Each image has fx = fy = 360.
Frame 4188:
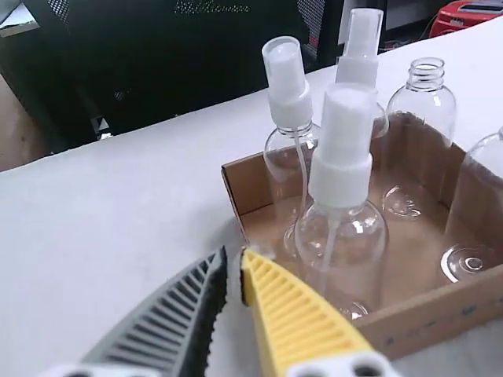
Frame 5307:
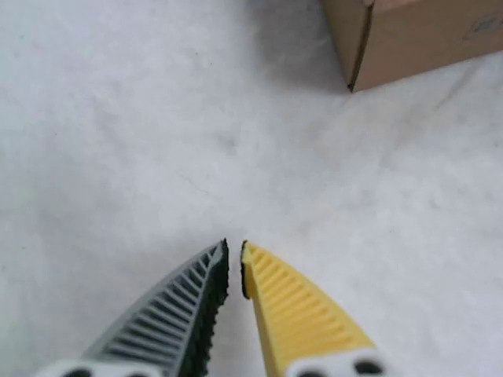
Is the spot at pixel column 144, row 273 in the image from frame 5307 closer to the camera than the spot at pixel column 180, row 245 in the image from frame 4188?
Yep.
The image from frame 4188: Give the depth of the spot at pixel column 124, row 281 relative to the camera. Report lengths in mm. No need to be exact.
247 mm.
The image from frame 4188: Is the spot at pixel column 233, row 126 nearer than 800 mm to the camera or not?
Yep.
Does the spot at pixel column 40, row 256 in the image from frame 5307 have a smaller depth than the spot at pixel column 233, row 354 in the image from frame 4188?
Yep.
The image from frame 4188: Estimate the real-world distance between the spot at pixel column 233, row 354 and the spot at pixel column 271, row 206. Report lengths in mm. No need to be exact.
107 mm.
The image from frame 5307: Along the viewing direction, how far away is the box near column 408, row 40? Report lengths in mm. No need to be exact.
120 mm.
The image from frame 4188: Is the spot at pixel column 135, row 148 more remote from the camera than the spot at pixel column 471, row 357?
Yep.
